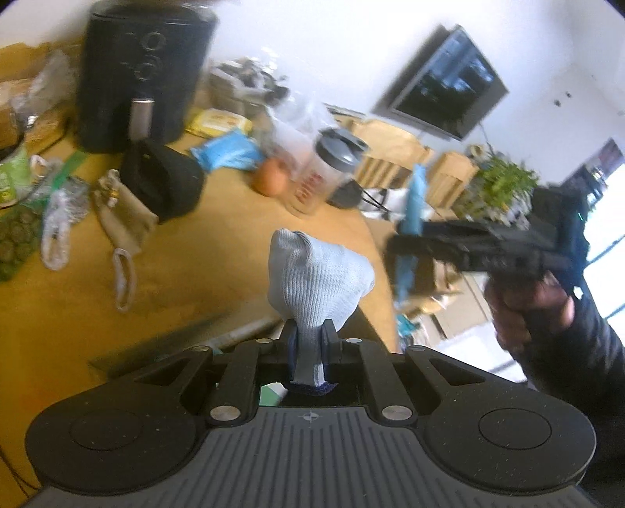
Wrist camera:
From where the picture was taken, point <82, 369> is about 9.9 in away.
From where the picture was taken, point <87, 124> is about 13.7 in away.
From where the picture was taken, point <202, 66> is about 16.2 in away.
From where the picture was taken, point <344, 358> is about 3.7 in away.
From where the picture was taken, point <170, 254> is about 15.7 in away.
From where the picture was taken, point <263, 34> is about 26.5 in away.
